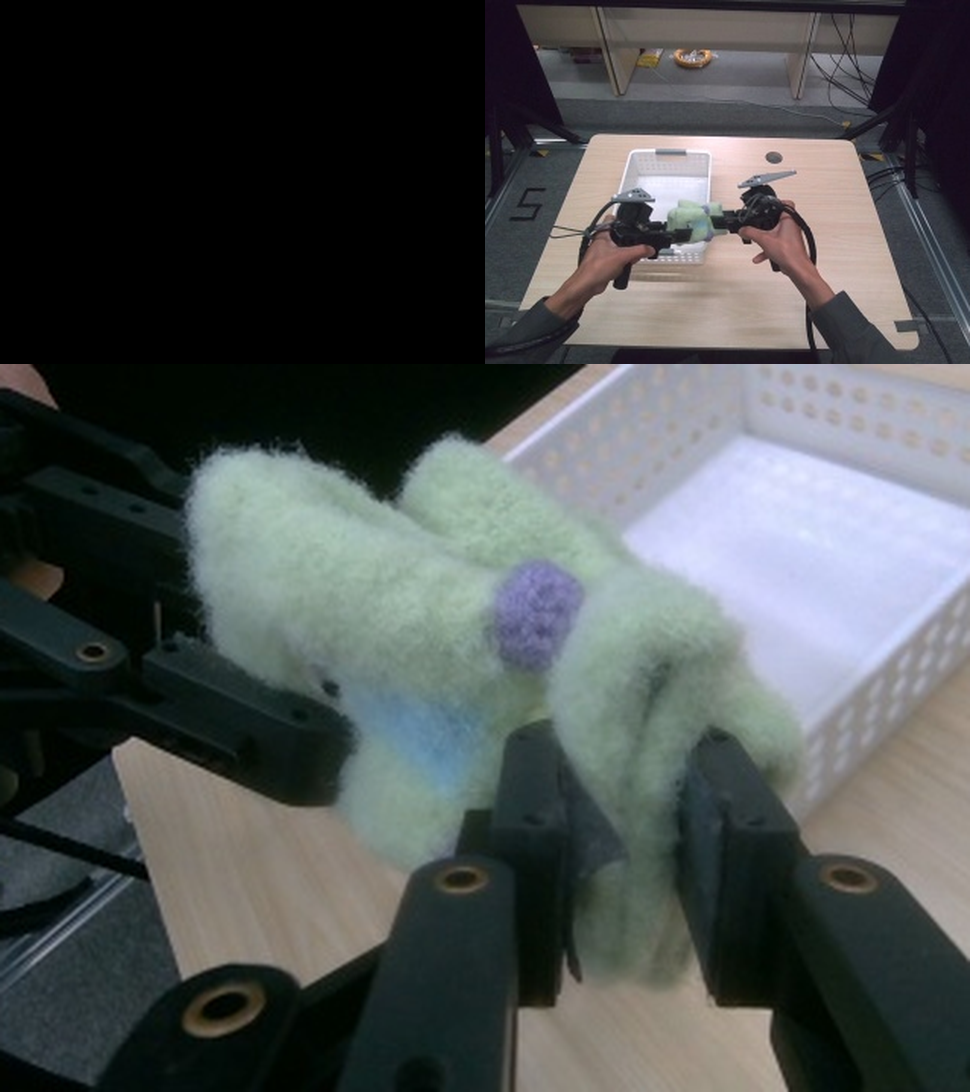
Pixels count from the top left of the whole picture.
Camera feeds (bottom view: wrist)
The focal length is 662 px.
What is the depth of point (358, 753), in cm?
11.7
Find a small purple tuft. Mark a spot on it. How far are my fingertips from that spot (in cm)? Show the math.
Where the fingertips would meet: at (605, 766), depth ≈ 11.2 cm
Small purple tuft: at (541, 611), depth ≈ 8.3 cm
Forward = object depth - fingertip depth = 8.3 - 11.2 = -2.9 cm
Right of the fingertips ≈ -1.0 cm
Down from the fingertips ≈ -2.1 cm
Total distance = √(forward² + right² + down²) = √((-2.9)² + (-1.0)² + (-2.1)²) = 3.7 cm
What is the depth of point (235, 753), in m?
0.124
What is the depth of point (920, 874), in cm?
23.6
